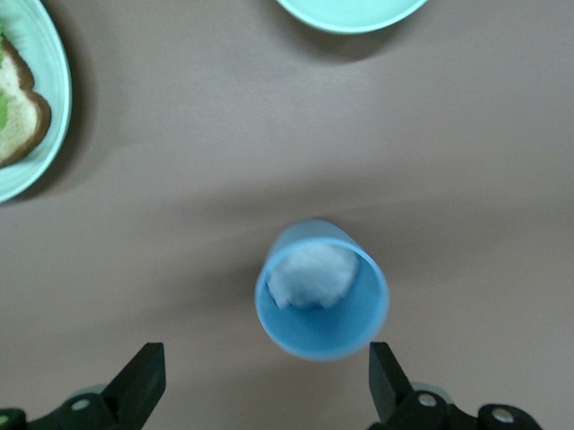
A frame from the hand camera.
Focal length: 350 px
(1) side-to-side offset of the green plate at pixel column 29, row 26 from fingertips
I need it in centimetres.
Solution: 18.3 centimeters to the left
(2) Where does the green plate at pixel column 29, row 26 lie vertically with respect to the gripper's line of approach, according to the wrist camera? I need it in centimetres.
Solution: 19.6 centimeters up
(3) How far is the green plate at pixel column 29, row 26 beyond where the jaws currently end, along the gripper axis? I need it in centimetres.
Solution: 10.9 centimeters
